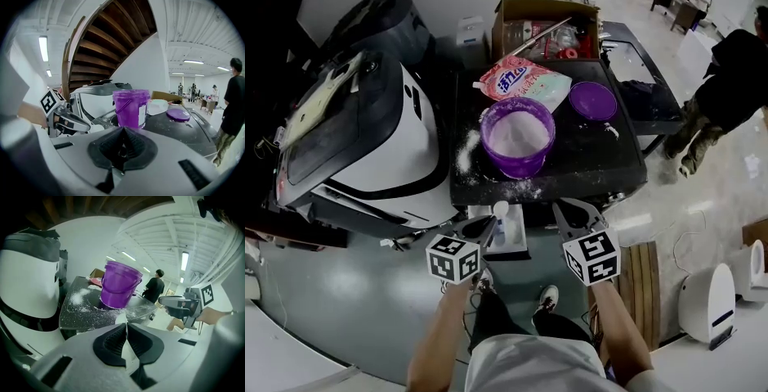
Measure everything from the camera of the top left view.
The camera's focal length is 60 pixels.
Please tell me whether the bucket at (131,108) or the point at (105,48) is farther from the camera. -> point at (105,48)
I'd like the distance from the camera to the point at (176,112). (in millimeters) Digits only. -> 304
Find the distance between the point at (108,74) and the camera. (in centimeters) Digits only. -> 182.0
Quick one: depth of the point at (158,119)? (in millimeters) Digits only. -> 291
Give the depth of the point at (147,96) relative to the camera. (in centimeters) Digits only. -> 20.5
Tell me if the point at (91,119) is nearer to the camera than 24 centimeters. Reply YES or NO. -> NO
